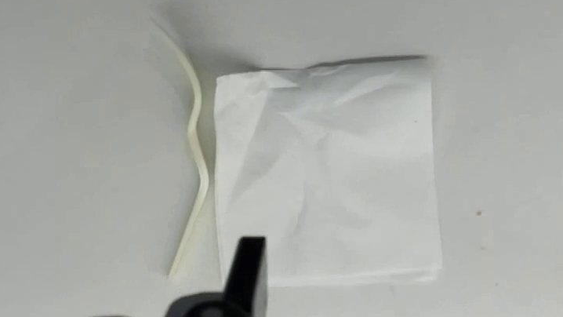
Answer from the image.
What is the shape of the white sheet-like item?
The white item is roughly square.
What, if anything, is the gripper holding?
Nothing visible
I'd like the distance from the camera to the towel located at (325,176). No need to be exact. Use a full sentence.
The estimated depth of the towel located at (325,176) from the camera is 32 centimeters.
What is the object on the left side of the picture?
It is a thin, bent, cream-coloured strip that resembles a plastic utensil.
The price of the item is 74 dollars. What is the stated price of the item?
The stated price of the item is 74 dollars.
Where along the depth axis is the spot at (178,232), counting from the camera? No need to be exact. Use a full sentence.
From the lens, the spot at (178,232) is about 33 centimeters away.
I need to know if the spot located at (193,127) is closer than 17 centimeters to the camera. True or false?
False
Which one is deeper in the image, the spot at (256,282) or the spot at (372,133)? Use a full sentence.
Of the spot at (372,133) and the spot at (256,282), the one with the larger depth is the spot at (372,133).
